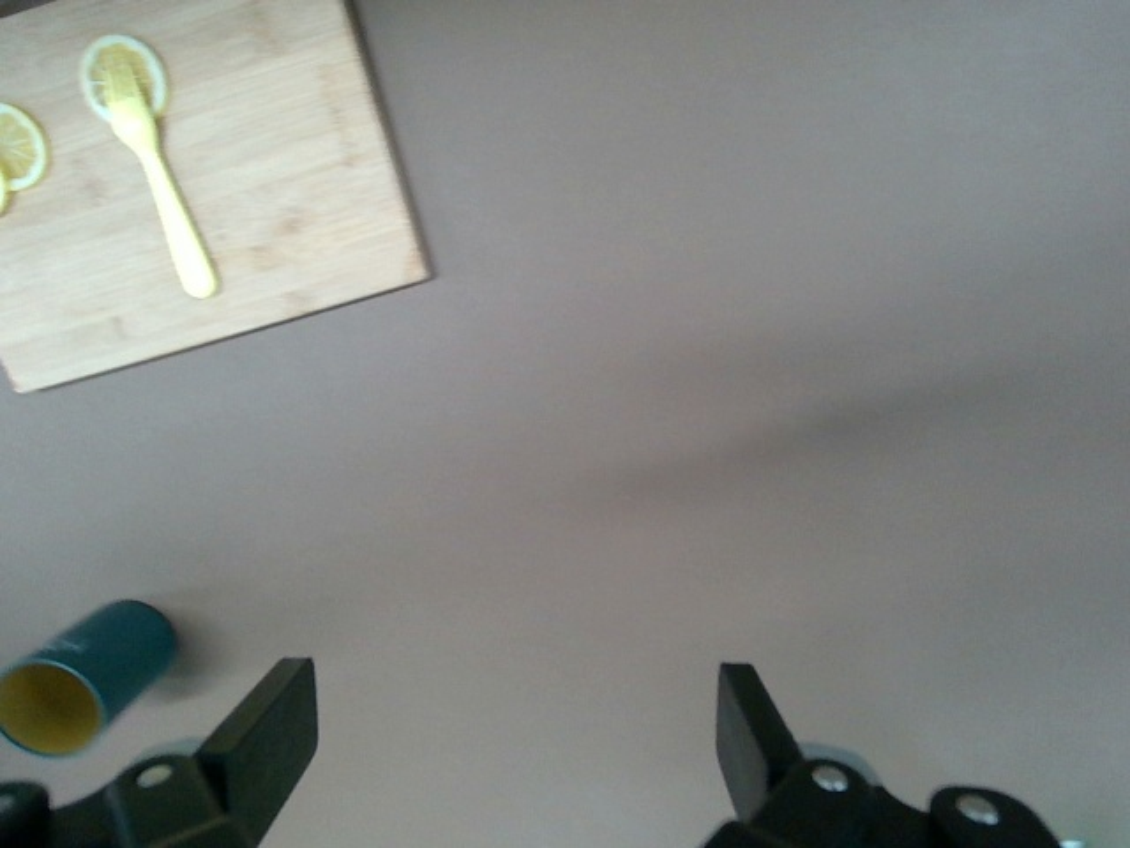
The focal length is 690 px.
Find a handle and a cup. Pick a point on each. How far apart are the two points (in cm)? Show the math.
Handle: pixel (189, 257), depth ≈ 48.8 cm
Cup: pixel (60, 696), depth ≈ 51.6 cm
Offset in the image plane ≈ 34.7 cm
Depth offset = 51.6 - 48.8 = 2.8 cm
Straight-line distance = sqrt(offset in the image plane^2 + depth offset^2) = sqrt(34.7^2 + 2.8^2) = 34.8 cm
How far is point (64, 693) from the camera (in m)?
0.519
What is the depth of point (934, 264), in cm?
49.8
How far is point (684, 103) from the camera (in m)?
0.478
